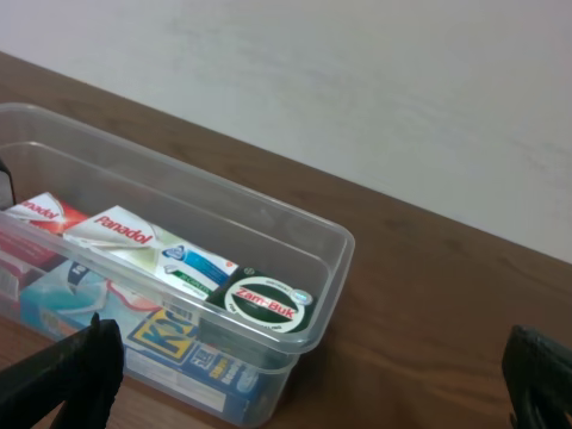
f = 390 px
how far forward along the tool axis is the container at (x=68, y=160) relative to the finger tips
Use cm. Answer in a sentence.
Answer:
That'd be 26.3 centimetres.
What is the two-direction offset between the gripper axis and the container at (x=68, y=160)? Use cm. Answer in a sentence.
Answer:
Move the gripper 22.3 centimetres left and 3.0 centimetres down.
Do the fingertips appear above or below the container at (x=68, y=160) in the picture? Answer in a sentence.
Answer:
In the picture, the fingertips are below the container at (x=68, y=160).
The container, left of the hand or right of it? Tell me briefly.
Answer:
Left, no doubt.
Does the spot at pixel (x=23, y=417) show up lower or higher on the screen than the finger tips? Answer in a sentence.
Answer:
In the camera image, the spot at pixel (x=23, y=417) appears lower than the finger tips.
